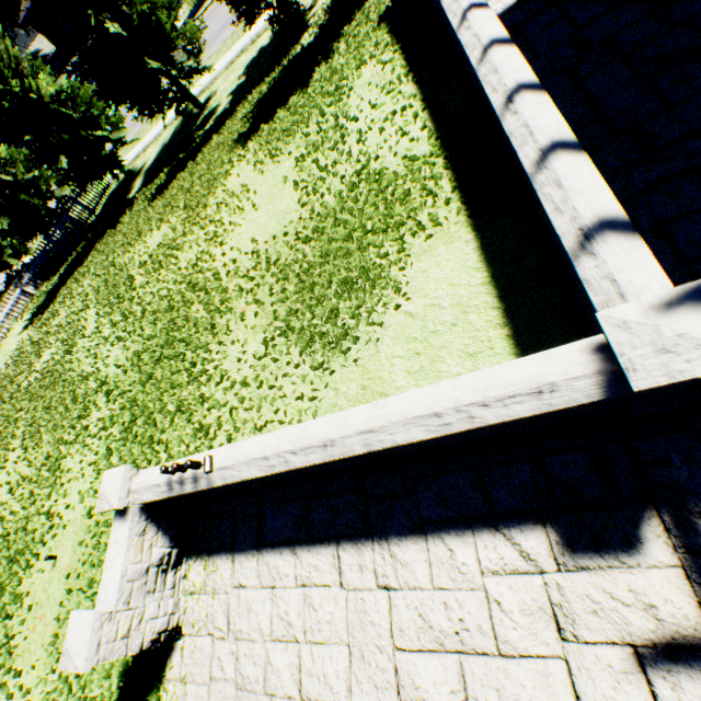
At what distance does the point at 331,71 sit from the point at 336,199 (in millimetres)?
4723

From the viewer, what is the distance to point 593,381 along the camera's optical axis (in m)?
1.90

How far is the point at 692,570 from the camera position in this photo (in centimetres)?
201

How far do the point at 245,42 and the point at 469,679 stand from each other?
21.1m

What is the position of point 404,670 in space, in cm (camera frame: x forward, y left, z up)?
(260, -40, -237)

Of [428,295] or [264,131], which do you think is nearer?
[428,295]

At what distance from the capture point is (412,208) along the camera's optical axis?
4.29 metres

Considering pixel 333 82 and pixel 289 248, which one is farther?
pixel 333 82

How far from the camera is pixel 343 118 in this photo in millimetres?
6398

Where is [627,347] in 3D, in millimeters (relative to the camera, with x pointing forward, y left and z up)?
(1726, -1362, 13)

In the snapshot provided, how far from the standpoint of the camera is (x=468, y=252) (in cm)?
366

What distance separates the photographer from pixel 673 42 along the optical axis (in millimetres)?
3195

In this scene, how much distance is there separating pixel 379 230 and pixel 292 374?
2.10 metres

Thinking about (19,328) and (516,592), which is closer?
(516,592)

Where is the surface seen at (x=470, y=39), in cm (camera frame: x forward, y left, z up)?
(351, -120, 311)

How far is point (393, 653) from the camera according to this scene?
105 inches

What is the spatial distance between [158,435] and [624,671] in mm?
5797

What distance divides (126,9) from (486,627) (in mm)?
19388

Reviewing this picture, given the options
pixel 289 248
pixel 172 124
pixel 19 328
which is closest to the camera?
pixel 289 248

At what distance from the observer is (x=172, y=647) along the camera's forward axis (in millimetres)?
3854

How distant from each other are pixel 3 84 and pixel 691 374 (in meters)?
21.7

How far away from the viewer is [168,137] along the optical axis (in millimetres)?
17047

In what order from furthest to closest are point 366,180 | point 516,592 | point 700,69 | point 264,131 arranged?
point 264,131, point 366,180, point 700,69, point 516,592
